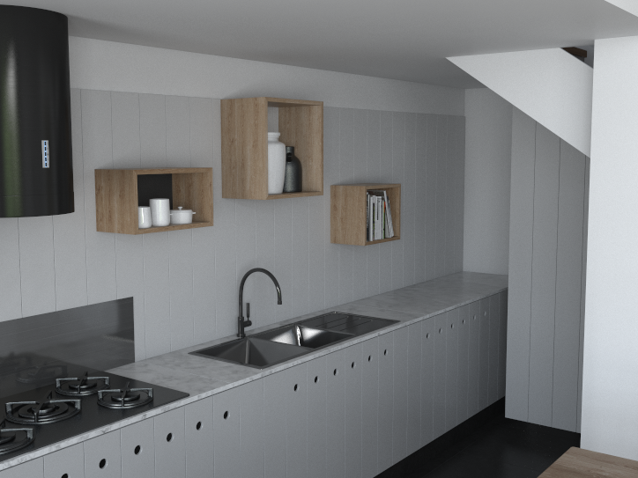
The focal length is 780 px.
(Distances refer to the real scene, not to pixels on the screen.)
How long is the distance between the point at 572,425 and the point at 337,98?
2.46 meters

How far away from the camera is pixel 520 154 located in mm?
4827

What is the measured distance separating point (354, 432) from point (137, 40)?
215 centimetres

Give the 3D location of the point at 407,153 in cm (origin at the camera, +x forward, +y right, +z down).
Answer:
(529, 60, -58)

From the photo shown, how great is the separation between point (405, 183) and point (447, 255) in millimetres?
840

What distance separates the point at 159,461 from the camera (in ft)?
9.39

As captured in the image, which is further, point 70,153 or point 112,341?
point 112,341

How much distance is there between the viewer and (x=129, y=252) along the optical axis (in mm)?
3410

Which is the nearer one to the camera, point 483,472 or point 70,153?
point 70,153

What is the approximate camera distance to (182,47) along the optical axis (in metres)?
3.49

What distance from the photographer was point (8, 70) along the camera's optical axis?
2.47 meters

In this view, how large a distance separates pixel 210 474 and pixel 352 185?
204 cm

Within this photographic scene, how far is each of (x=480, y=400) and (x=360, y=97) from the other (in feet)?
6.98

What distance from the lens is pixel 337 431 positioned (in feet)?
12.4

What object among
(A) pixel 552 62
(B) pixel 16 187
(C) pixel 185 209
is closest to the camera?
(B) pixel 16 187

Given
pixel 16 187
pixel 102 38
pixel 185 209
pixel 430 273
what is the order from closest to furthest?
pixel 16 187
pixel 102 38
pixel 185 209
pixel 430 273

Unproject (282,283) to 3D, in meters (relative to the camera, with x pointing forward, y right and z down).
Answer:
(4.29, -0.20, 0.25)

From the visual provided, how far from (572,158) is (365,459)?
214 cm

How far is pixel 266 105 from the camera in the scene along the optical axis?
365 centimetres

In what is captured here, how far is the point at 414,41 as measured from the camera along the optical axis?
3.36 metres

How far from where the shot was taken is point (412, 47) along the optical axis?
3556 mm

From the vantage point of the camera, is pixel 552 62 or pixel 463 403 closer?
pixel 552 62

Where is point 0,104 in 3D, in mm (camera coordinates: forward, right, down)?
(2470, -1019, -431)
